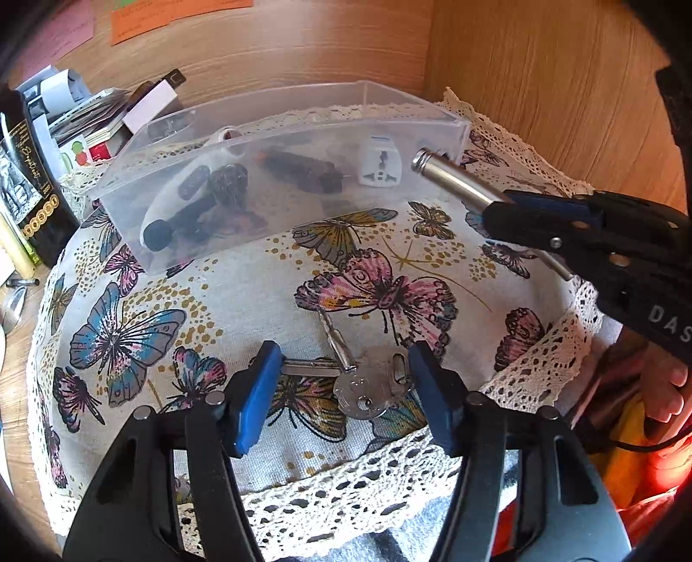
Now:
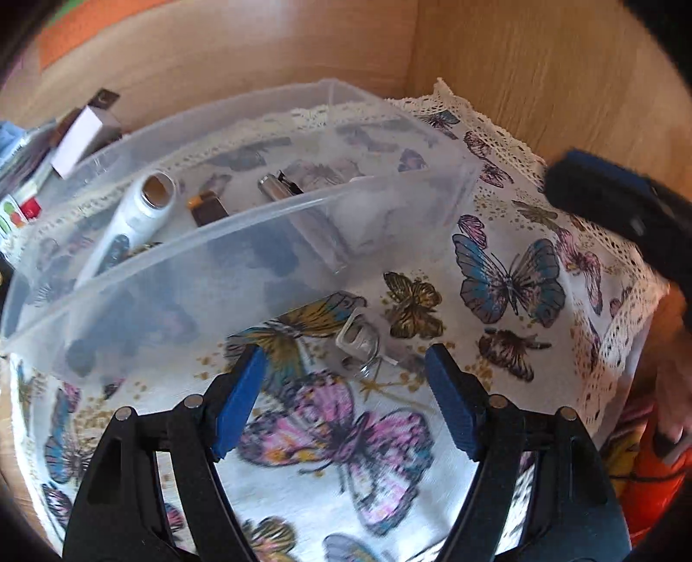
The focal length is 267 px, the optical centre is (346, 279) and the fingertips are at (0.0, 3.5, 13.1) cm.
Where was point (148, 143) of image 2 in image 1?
[212, 116]
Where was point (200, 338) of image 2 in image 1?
[269, 231]
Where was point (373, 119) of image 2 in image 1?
[395, 110]
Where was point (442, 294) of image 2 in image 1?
[451, 217]
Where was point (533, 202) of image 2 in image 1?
[525, 179]
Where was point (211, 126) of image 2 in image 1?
[266, 110]
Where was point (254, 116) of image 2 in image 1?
[300, 108]
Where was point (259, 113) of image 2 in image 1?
[305, 106]
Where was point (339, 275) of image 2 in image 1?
[375, 199]
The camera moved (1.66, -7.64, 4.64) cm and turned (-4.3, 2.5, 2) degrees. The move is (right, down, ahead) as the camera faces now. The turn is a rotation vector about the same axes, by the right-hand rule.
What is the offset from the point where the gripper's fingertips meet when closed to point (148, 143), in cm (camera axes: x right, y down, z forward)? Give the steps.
In image 1: (212, 116)
Lens distortion: too large to triangulate
Depth ≈ 15.2 cm
Right of the camera ≈ -16.4 cm
Down from the camera ≈ -11.2 cm
From the fingertips = (right, down, depth) - fingertips = (-16.4, -11.2, 15.2) - (0.0, 3.5, 13.1) = (-16.4, -14.7, 2.1) cm
Is that point where the fingertips would close? no
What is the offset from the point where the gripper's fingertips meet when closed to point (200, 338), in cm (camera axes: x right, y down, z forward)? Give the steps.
In image 1: (269, 231)
Lens distortion: too large to triangulate
Depth ≈ 11.5 cm
Right of the camera ≈ -7.2 cm
Down from the camera ≈ 2.9 cm
From the fingertips = (right, down, depth) - fingertips = (-7.2, 2.9, 11.5) - (0.0, 3.5, 13.1) = (-7.2, -0.6, -1.6) cm
Is that point where the fingertips would close? no
